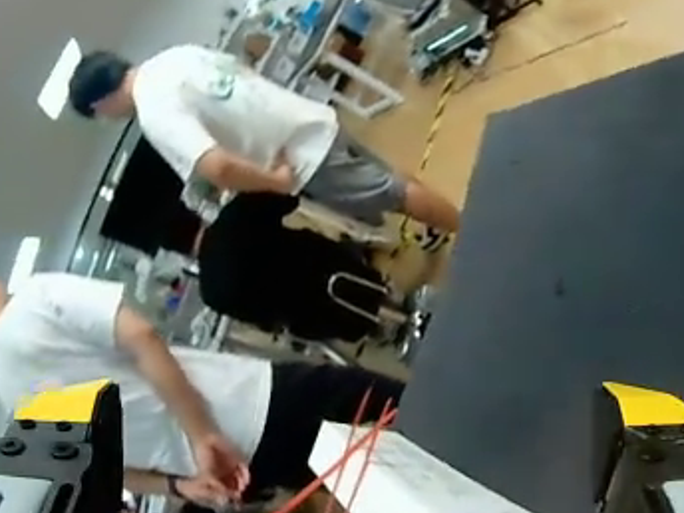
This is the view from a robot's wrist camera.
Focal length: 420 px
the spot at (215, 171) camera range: 102.9 cm
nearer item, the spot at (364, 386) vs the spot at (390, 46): the spot at (364, 386)
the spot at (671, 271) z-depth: 27.2 cm
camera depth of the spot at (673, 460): 6.3 cm
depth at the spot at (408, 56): 291.3 cm
